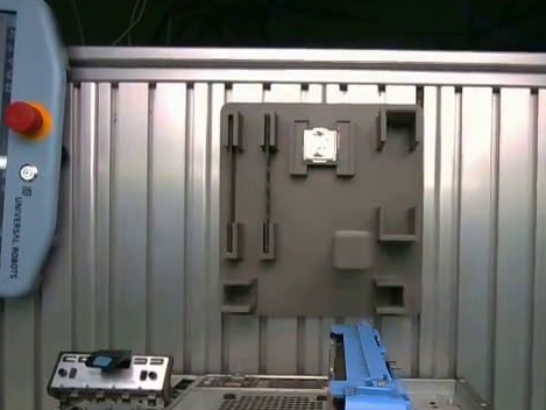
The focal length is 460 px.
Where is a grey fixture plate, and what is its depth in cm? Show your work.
Position in the image: (318, 202)
Opposite edges: (320, 317), (322, 104)
Size in pixels = sqrt((322 - 320)^2 + (317 - 104)^2) = 213 px
Real size: about 21.6 cm
Distance from the camera = focal length * real size / size in pixels = 460 * 21.6 / 213 = 46.6 cm
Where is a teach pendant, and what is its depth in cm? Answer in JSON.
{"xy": [5, 142], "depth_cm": 44.2}
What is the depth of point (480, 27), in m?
1.29
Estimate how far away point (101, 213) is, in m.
0.48
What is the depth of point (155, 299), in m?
0.48
